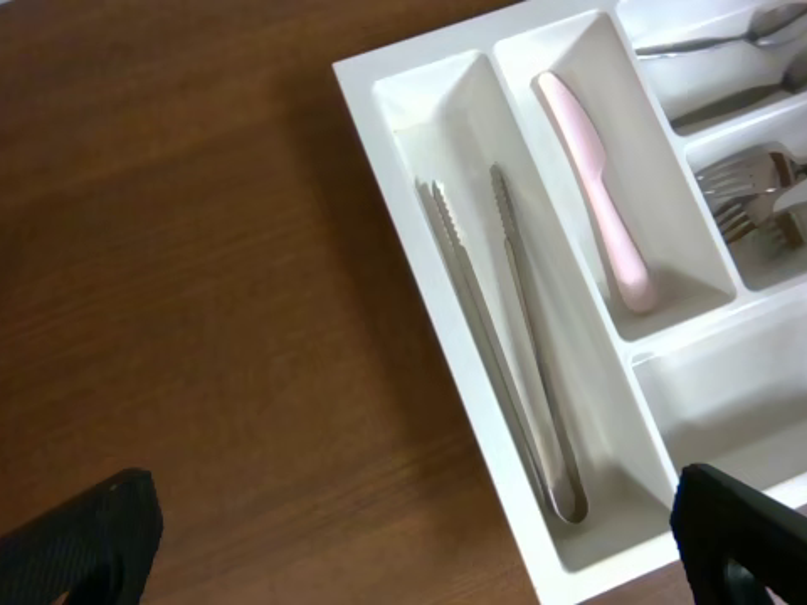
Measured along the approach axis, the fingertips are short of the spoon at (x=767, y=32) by 36.2 centimeters.
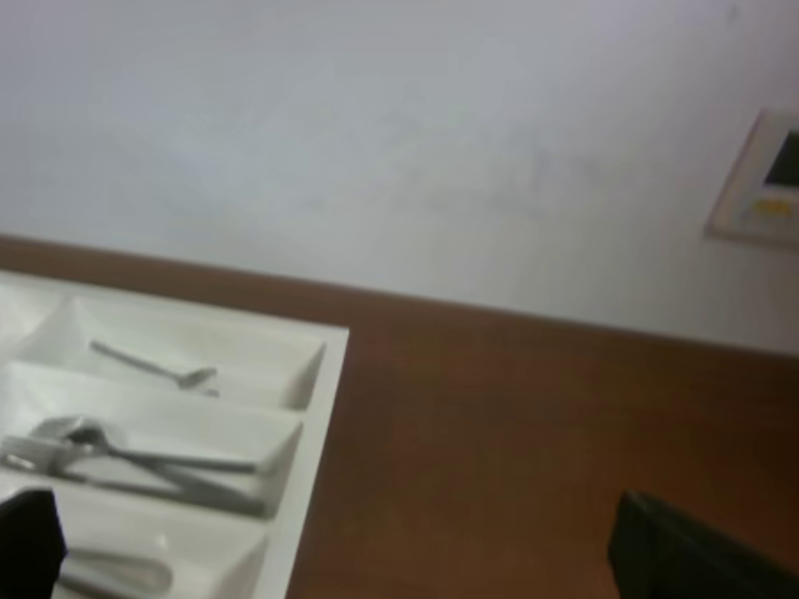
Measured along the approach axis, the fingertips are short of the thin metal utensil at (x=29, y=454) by 27.3 centimeters.
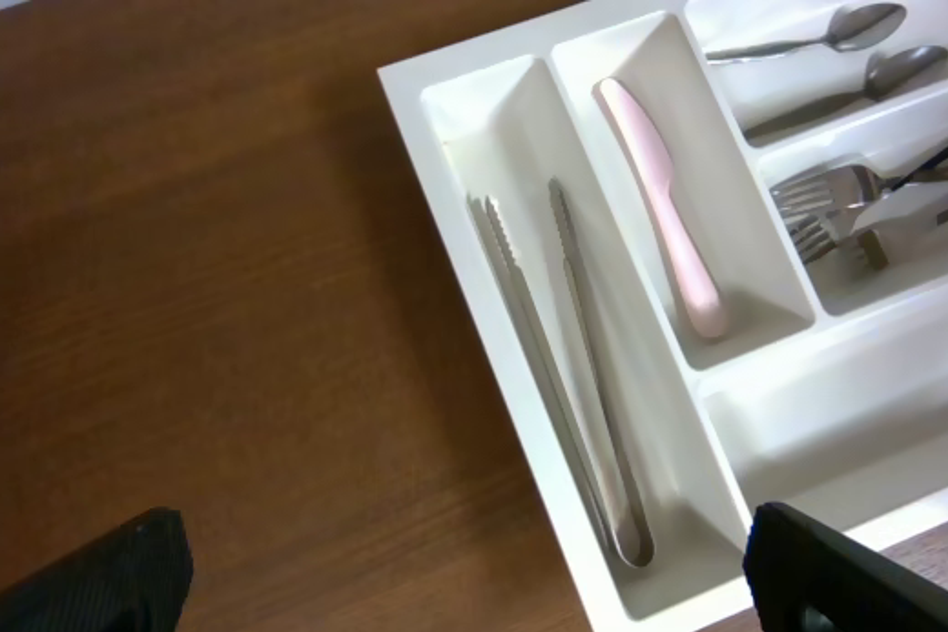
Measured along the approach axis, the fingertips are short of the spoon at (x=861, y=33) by 35.9 centimeters.
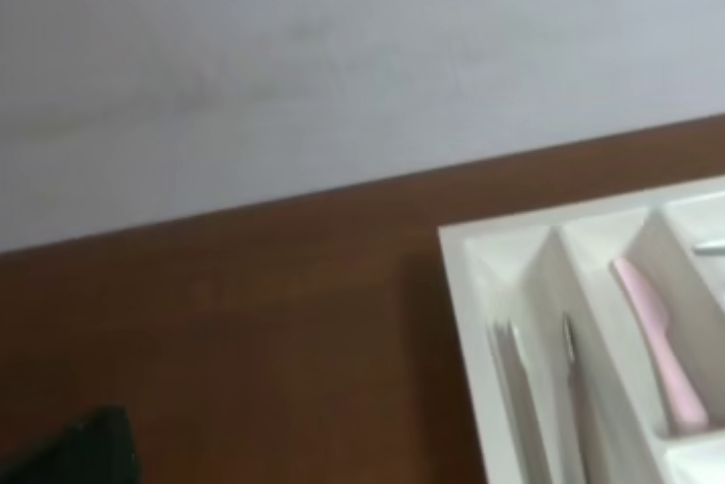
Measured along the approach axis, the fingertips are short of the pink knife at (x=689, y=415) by 24.7 centimeters.
